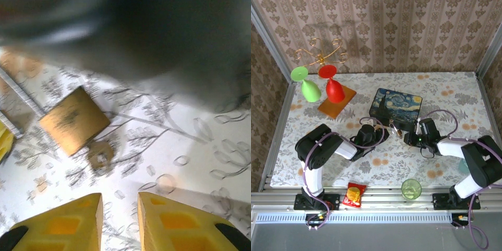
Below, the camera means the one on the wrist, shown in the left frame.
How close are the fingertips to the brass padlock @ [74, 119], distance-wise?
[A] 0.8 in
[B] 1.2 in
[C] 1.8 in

C

